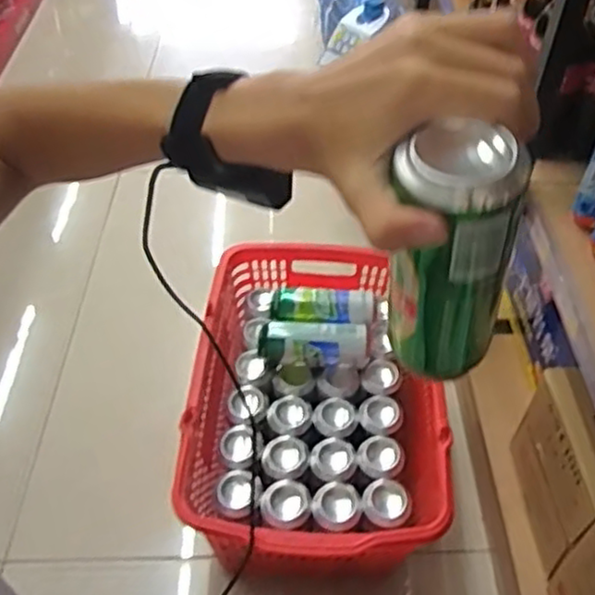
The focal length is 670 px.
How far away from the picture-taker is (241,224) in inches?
60.46

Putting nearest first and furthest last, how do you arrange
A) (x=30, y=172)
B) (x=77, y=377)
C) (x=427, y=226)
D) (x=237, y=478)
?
1. (x=427, y=226)
2. (x=30, y=172)
3. (x=237, y=478)
4. (x=77, y=377)

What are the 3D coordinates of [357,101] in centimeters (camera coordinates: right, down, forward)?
(3.0, -10.0, 33.2)

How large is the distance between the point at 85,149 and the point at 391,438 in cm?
65.5

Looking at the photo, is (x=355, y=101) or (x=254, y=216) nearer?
(x=355, y=101)

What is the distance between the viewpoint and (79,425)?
3.976 ft

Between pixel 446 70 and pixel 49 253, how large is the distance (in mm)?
1316

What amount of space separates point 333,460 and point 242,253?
36.9cm

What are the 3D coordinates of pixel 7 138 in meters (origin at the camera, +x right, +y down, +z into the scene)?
(-0.184, -0.103, 0.434)

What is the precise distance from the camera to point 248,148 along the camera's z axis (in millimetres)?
385

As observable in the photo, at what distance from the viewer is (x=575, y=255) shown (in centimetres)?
86.5

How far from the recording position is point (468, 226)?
0.308m

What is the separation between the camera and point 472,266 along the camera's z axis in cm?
32.7

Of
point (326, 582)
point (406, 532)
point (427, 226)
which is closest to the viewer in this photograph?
point (427, 226)

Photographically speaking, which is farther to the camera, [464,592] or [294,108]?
[464,592]

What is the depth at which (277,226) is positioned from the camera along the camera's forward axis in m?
1.513

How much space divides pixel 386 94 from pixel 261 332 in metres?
0.717

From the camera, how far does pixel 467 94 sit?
1.026 ft

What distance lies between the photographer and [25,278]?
57.73 inches

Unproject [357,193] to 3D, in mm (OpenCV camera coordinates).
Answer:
(30, -52, 329)

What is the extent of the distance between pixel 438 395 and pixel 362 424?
12.4 centimetres

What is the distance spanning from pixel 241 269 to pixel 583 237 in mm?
538

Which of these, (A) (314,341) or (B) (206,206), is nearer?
(A) (314,341)
